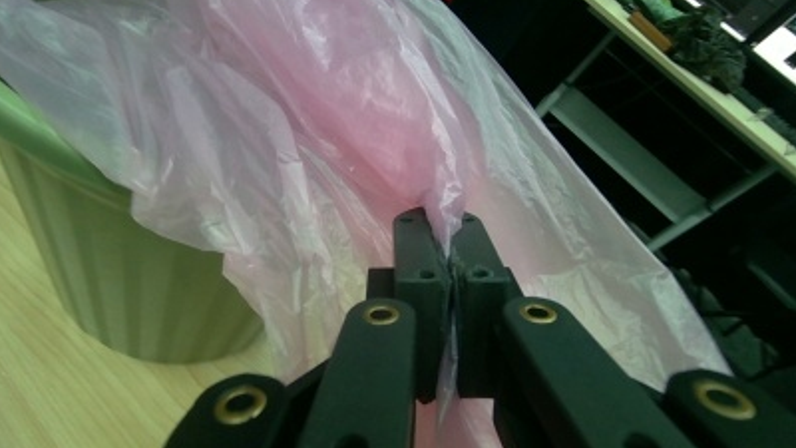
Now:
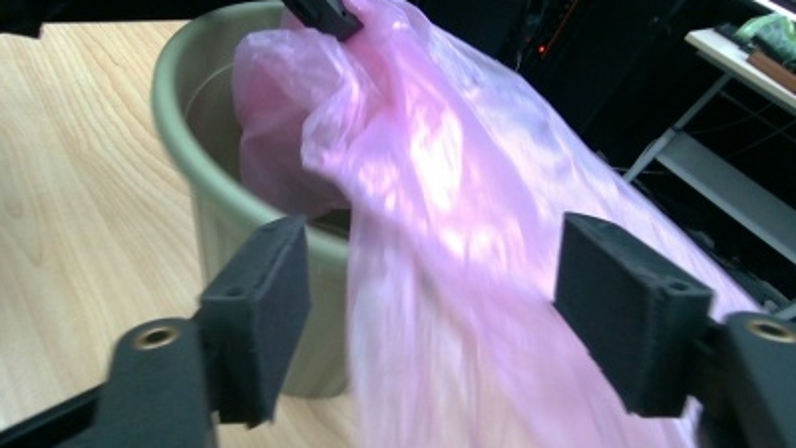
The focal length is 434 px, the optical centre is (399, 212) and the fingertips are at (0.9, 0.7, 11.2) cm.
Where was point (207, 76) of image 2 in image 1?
out of view
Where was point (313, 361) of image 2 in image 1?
[182, 328]
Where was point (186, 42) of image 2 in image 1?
out of view
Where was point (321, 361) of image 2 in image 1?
[193, 322]
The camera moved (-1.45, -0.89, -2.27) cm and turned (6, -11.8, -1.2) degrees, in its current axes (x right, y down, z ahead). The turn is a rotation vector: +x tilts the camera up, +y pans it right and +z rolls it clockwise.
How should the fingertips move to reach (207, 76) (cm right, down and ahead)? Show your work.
In image 1: out of view, so can't triangulate
Depth ≈ 23.3 cm
Right of the camera = (x - centre x) × depth / focal length = (207 - 399) × 23.3 / 434 = -10.3 cm
Down from the camera = (y - centre y) × depth / focal length = (76 - 212) × 23.3 / 434 = -7.3 cm
From the fingertips = (right, down, depth) - fingertips = (-10.3, -7.3, 23.3) - (0.9, 0.7, 11.2) = (-11.2, -8.0, 12.1) cm
Is that point where the fingertips would close? no
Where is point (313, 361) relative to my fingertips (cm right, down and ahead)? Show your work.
In image 1: (182, 328)
Lens distortion: small
With the camera's turn undone = (182, 328) rotated by (-6, 11.8, 1.2) degrees = (277, 364)
Parallax in x = 277 - 313 = -36 px
Pixels from centre = 277 - 399 = -122 px
Depth = (focal length × move right - pixels from centre × move ahead) / parallax = (434 × (-1.45) - (-122) × (-2.27)) / (-36) = (-629.3 - 276.94) / (-36) = -906.24 / (-36) = 25.2 cm
Right of the camera = (x - centre x) × depth / focal length = (313 - 399) × 25.2 / 434 = -5.0 cm
Down from the camera = (y - centre y) × depth / focal length = (361 - 212) × 25.2 / 434 = 8.7 cm
From the fingertips = (right, down, depth) - fingertips = (-5.0, 8.7, 25.2) - (0.9, 0.7, 11.2) = (-5.9, 8.0, 14.0) cm
Is that point where the fingertips would close? no
